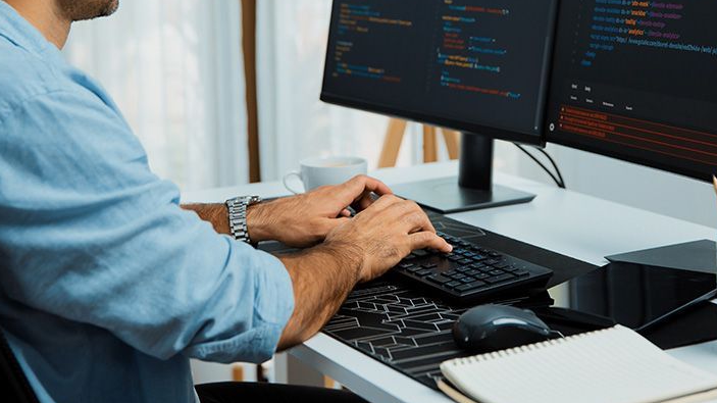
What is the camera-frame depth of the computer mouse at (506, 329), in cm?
123.3
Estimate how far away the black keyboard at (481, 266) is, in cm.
145.5
